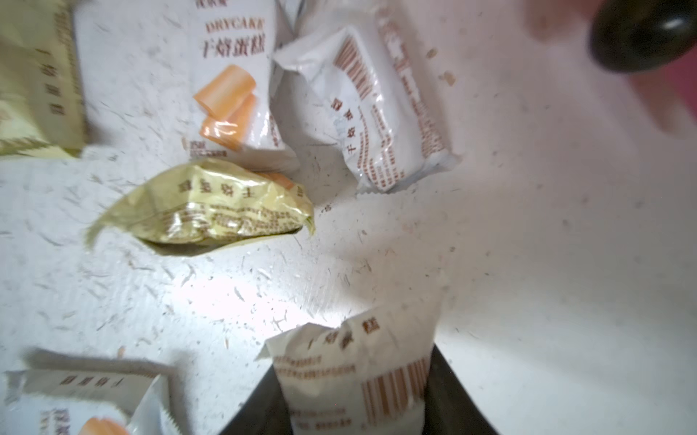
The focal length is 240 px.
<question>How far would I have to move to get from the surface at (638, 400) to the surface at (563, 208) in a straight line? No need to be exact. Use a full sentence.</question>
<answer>In the real scene, the surface at (638, 400) and the surface at (563, 208) are separated by 132 mm, point to point.</answer>
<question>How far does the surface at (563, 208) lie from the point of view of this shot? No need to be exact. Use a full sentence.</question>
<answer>The picture puts the surface at (563, 208) at a depth of 144 mm.</answer>
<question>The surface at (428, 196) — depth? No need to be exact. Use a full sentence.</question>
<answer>The z-distance from the camera to the surface at (428, 196) is 137 mm.</answer>
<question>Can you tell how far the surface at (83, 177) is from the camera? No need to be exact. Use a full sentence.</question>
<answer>The estimated depth of the surface at (83, 177) from the camera is 123 mm.</answer>
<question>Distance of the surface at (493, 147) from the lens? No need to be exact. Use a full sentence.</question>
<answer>Relative to the camera, the surface at (493, 147) sits at a depth of 138 mm.</answer>
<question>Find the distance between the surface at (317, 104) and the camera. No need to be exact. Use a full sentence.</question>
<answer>Along the camera's viewing axis, the surface at (317, 104) is 127 mm out.</answer>
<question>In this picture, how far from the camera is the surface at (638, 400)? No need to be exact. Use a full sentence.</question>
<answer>The estimated depth of the surface at (638, 400) from the camera is 158 mm.</answer>
